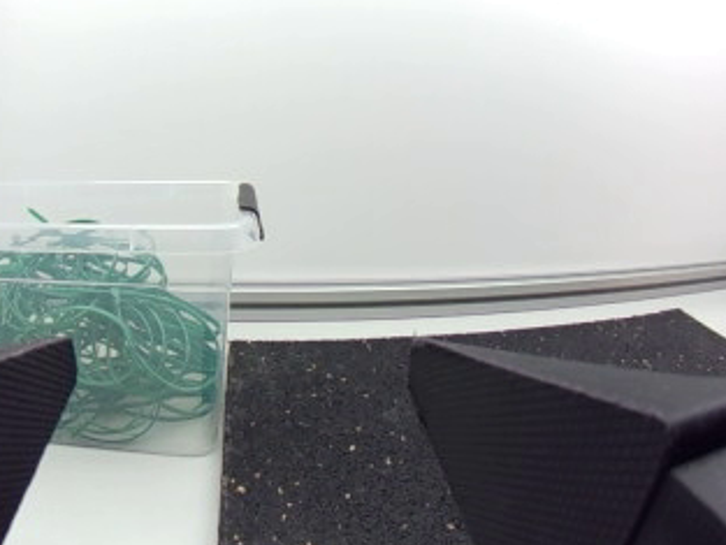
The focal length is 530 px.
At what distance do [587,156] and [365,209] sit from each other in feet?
1.107

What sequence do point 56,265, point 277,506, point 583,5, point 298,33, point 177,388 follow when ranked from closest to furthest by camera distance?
point 56,265
point 277,506
point 177,388
point 298,33
point 583,5

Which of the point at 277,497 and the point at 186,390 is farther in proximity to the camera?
the point at 186,390

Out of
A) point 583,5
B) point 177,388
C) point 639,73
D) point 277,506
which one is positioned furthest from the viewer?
point 639,73

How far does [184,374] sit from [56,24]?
460 mm

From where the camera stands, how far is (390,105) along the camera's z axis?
2.004 ft

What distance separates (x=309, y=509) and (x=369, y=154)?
43.3 centimetres

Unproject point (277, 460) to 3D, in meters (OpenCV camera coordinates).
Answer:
(-0.054, 0.130, 0.343)

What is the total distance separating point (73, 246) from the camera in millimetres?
266

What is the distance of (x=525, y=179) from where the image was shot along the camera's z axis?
0.681 meters

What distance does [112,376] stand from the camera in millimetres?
314

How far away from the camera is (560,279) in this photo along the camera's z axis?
699 mm

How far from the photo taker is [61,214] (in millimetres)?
415

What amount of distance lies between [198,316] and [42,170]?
392 mm

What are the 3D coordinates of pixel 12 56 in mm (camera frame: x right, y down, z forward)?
(-409, -255, 486)

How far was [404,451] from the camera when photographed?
36.7 centimetres

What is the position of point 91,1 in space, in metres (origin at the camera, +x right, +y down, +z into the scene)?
(-0.304, -0.315, 0.490)

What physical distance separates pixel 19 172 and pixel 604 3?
2.711ft

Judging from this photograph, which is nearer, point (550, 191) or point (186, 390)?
point (186, 390)

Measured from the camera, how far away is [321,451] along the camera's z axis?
0.358 metres

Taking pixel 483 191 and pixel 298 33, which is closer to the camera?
pixel 298 33

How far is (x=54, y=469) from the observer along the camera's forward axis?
0.302 metres

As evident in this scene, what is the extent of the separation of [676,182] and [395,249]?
0.499 metres
